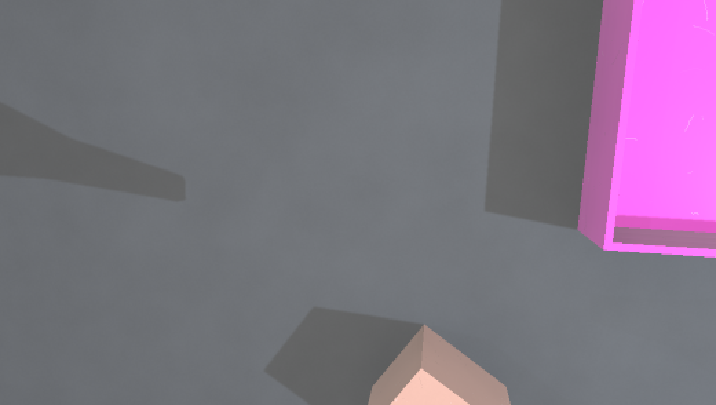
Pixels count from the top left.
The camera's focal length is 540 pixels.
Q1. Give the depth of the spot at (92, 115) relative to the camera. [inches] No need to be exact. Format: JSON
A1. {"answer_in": 10}

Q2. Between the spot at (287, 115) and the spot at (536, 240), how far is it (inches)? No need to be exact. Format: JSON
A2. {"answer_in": 5}

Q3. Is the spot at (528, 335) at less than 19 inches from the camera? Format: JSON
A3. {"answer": true}

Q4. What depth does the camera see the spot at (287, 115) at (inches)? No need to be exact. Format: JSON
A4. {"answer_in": 9}

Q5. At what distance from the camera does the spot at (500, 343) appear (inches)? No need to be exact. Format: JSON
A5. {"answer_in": 9}

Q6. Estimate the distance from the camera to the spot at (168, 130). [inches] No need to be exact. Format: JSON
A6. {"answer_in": 10}

